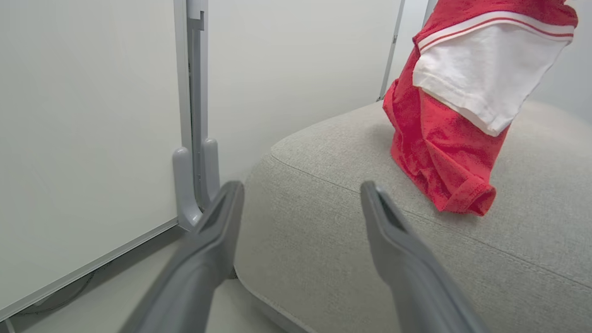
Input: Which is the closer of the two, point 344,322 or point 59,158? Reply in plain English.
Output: Point 344,322 is closer.
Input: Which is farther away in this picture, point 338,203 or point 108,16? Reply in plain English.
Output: It's point 108,16.
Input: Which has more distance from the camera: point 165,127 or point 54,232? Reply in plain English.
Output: Looks like point 165,127.
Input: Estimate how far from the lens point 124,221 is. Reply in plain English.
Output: Around 600 mm.
